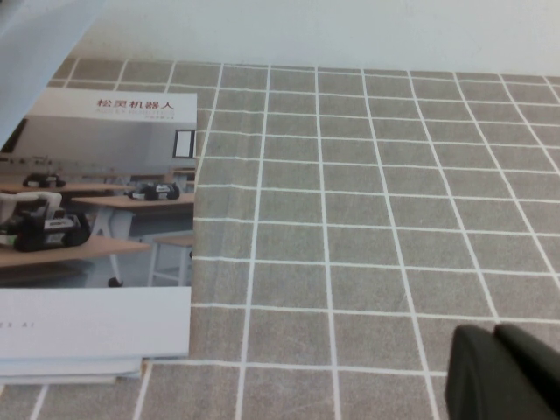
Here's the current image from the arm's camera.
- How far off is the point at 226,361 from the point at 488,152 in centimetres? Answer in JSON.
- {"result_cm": 29.2}
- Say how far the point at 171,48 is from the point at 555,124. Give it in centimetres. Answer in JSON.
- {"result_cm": 37.0}
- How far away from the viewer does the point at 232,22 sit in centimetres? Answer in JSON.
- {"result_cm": 51.5}
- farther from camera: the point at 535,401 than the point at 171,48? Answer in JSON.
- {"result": false}
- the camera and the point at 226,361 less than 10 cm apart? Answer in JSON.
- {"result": false}
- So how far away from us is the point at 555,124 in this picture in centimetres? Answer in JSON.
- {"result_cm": 48.4}
